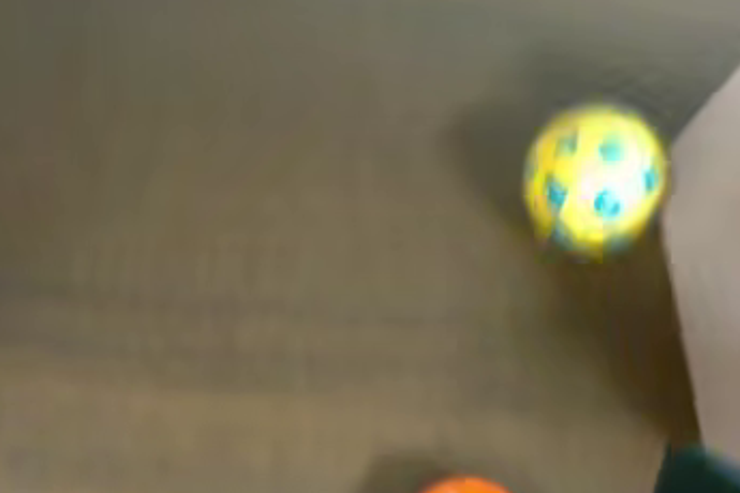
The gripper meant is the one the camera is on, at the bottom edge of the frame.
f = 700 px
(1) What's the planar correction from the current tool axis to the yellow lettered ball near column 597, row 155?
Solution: Right by 120 millimetres, down by 32 millimetres.
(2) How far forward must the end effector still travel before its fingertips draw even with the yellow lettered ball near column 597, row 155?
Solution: ~227 millimetres.
